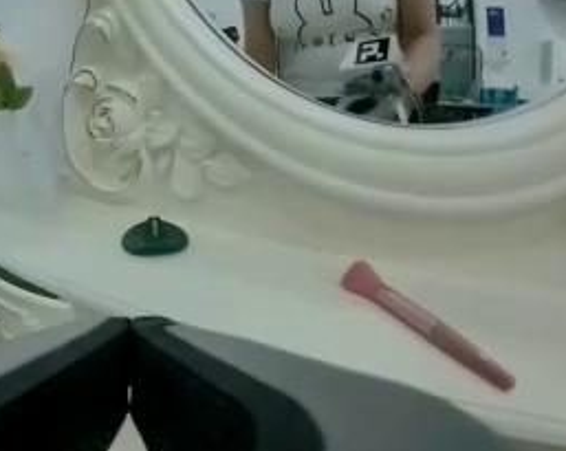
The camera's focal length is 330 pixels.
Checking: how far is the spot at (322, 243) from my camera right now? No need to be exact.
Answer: Estimated at 27 centimeters.
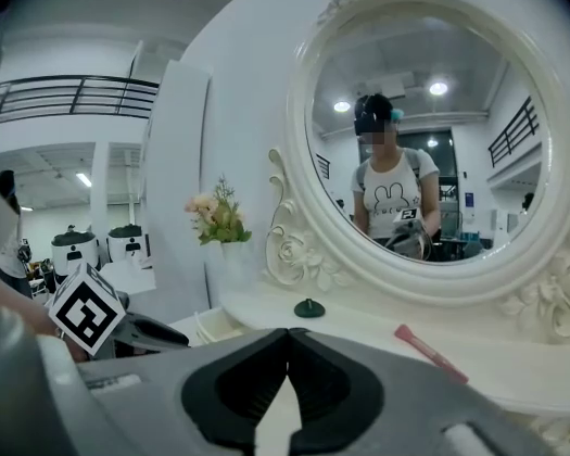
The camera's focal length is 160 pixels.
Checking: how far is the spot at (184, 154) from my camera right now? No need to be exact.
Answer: Estimated at 69 centimeters.
